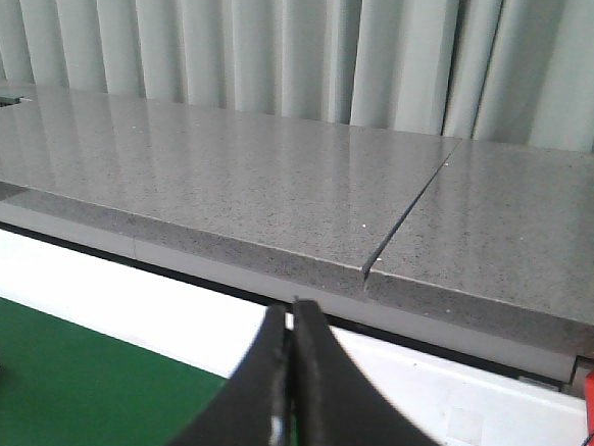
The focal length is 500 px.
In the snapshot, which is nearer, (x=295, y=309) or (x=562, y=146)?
(x=295, y=309)

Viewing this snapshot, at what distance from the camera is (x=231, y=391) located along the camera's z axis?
80mm

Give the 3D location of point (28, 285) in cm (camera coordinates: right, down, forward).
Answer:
(-38.0, 8.8, 71.2)

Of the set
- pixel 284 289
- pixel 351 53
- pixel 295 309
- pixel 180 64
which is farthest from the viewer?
pixel 180 64

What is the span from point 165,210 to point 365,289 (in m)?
0.310

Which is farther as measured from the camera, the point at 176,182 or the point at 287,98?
the point at 287,98

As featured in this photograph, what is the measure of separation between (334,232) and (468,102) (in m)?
0.570

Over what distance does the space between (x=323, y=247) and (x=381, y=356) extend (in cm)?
14.2

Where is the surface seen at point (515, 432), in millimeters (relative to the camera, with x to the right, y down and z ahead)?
(206, 196, 489)

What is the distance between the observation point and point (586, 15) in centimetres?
94.0

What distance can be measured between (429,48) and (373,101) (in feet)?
0.569

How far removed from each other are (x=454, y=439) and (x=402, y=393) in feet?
0.224

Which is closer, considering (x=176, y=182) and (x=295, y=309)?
(x=295, y=309)

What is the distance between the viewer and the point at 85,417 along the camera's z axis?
1.352 feet

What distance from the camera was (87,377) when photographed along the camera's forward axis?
45.4 centimetres

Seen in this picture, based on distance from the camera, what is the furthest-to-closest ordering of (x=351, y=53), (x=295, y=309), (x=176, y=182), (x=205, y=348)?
(x=351, y=53) > (x=176, y=182) > (x=205, y=348) > (x=295, y=309)

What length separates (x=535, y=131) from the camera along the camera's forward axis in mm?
1069

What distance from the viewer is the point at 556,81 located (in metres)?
1.016

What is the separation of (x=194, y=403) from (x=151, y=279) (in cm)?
33.6

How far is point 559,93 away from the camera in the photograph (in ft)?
3.354

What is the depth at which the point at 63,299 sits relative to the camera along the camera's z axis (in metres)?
0.682

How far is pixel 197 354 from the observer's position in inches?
22.97

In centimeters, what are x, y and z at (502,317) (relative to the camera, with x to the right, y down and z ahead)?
(20.9, 9.6, 52.3)
